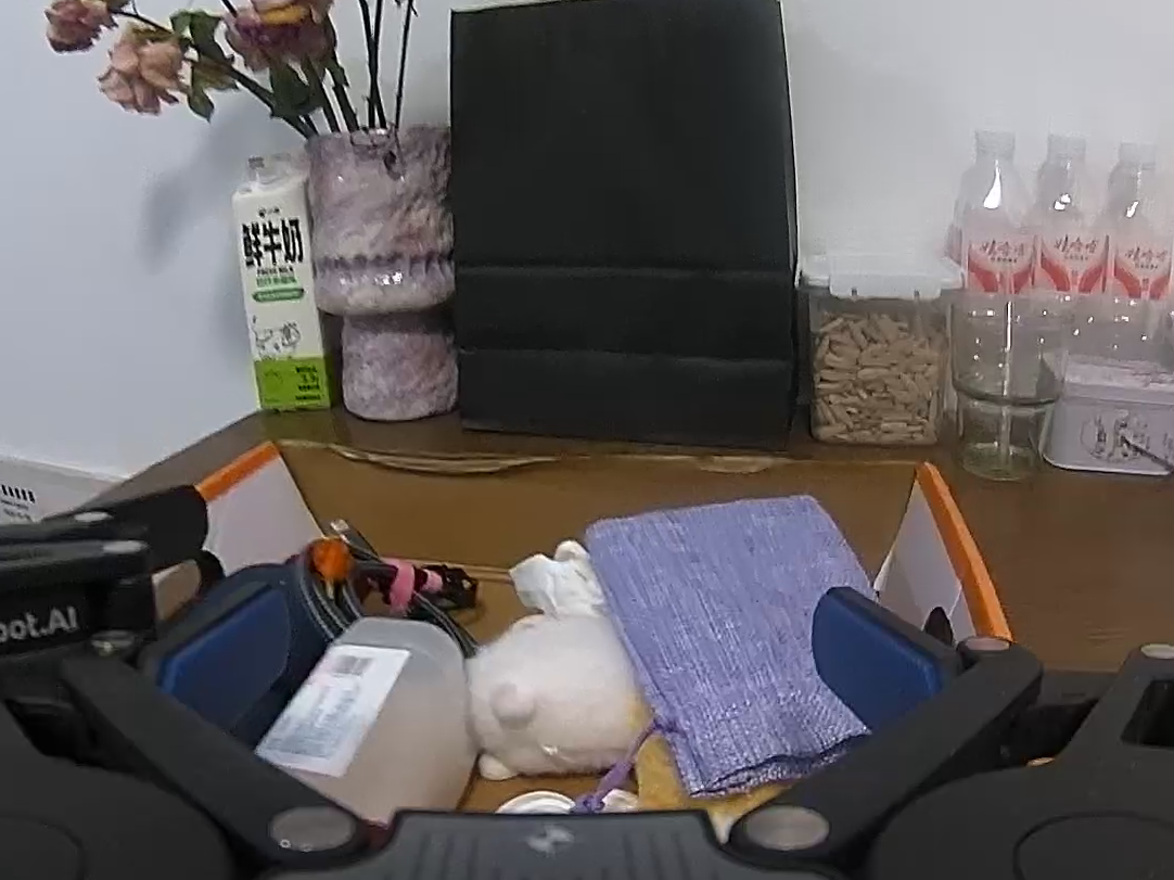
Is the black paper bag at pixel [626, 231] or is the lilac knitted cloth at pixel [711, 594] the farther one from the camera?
the black paper bag
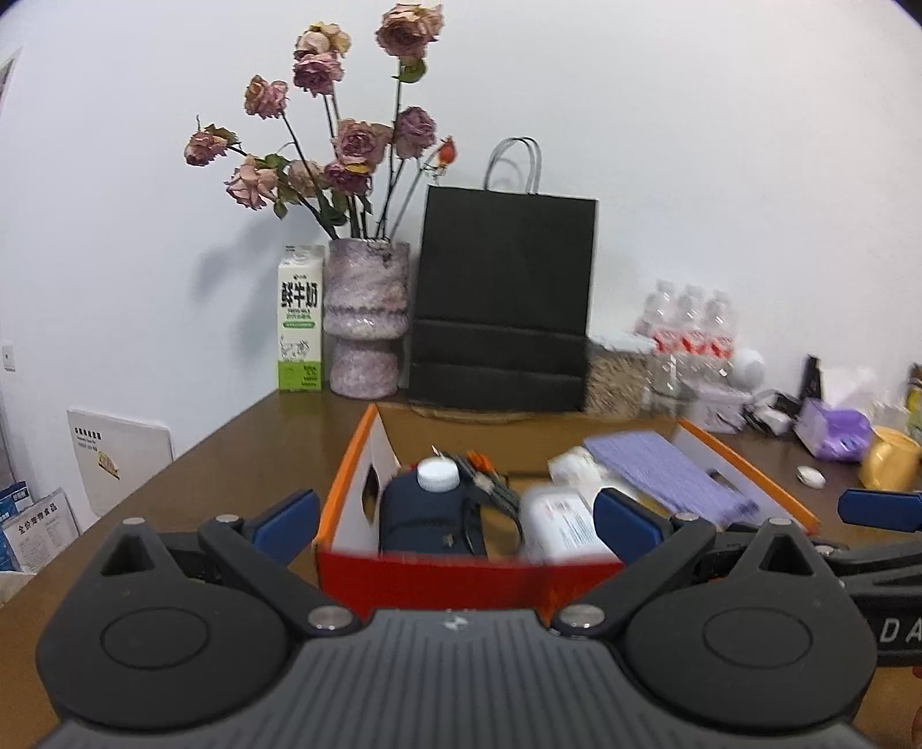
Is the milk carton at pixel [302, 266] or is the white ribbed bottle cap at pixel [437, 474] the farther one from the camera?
the milk carton
